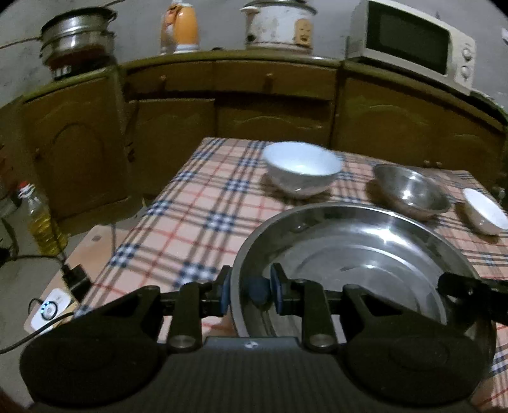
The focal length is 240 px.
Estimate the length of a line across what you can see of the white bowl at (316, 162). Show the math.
True span ≈ 10.6 cm
Opposite edges: (266, 162), (335, 178)
Apparent span = √((335 - 266)² + (178 - 162)²) = 71 px
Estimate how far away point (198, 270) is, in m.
0.26
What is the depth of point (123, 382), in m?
0.04
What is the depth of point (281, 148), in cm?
40.7
